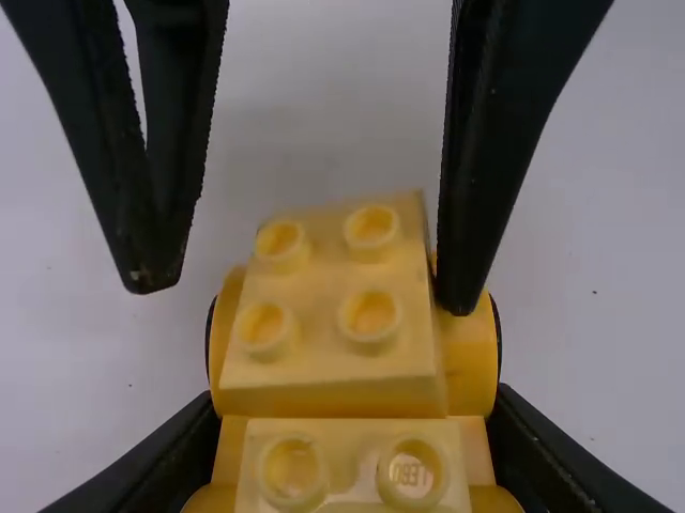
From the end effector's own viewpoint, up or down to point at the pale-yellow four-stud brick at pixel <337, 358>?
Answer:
Up
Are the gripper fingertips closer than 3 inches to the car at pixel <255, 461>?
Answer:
Yes
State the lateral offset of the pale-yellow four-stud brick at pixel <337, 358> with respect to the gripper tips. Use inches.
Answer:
0.1 inches left
